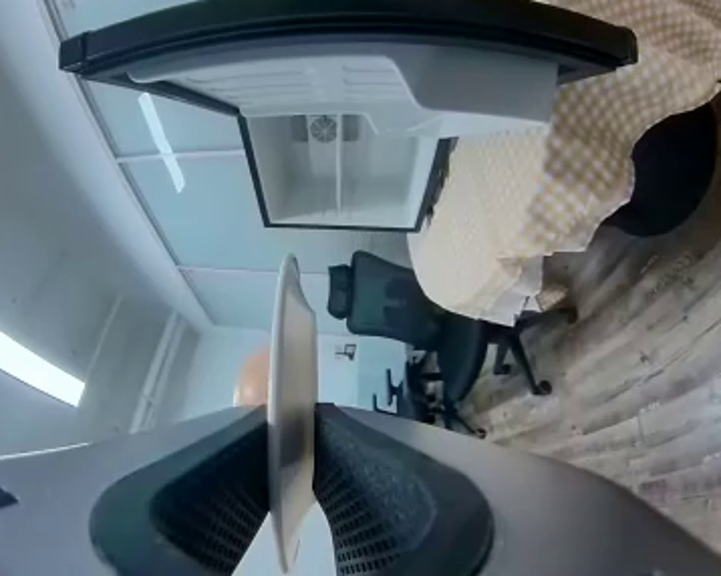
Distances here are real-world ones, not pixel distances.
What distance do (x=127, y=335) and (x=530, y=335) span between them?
12.212ft

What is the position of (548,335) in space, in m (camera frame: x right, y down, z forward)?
(0.878, 0.227, 1.371)

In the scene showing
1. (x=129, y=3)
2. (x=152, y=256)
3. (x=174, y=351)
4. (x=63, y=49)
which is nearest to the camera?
(x=63, y=49)

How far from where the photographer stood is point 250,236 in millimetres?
1998

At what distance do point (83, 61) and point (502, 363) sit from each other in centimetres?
192.3

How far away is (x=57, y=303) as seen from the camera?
2.00 m

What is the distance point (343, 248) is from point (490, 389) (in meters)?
1.32

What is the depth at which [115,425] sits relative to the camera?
2.57 meters

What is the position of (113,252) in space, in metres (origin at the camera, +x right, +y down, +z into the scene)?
(-2.135, -0.274, 2.111)

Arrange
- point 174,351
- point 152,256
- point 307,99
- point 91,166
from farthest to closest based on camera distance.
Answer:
point 174,351
point 152,256
point 91,166
point 307,99

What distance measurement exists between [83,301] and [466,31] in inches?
141.69

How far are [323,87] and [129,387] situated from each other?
3745mm

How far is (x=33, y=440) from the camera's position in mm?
1679

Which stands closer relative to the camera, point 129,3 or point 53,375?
point 129,3

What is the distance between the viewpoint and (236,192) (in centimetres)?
165.7

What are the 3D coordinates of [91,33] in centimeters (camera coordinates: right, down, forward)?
(-20.0, -19.9, 13.0)

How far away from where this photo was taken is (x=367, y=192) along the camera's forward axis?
35.82 inches

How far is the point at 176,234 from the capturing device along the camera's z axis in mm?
1963

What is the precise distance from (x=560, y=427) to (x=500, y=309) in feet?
3.34

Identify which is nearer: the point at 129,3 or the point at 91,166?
the point at 129,3

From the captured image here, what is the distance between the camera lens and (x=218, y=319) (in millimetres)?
3102

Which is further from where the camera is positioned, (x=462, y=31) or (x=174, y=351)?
(x=174, y=351)

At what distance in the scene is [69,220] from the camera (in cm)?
175.3
